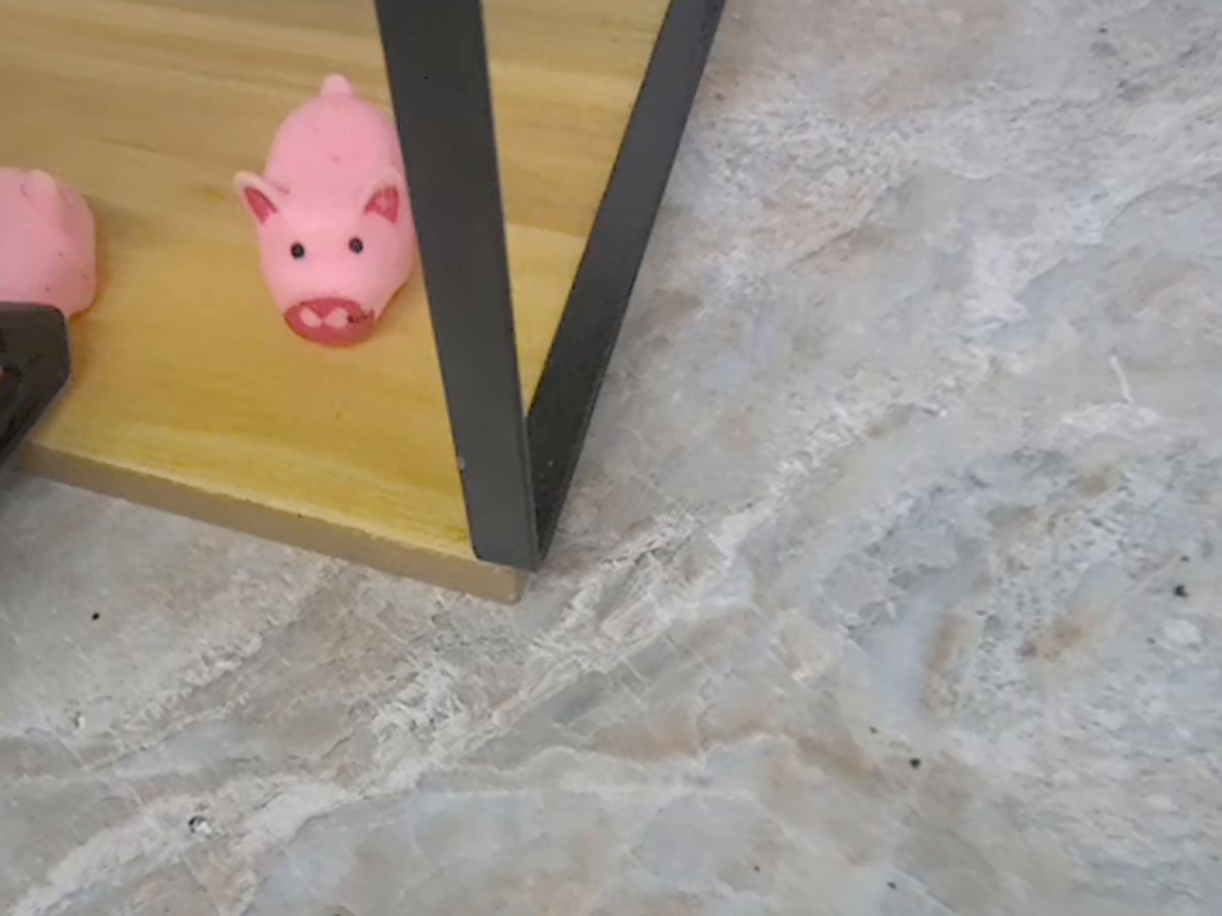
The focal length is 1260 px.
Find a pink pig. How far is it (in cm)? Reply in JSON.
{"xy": [336, 248], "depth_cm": 24.3}
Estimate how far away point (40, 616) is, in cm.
25.4
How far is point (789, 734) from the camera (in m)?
0.225
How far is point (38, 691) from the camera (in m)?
0.247
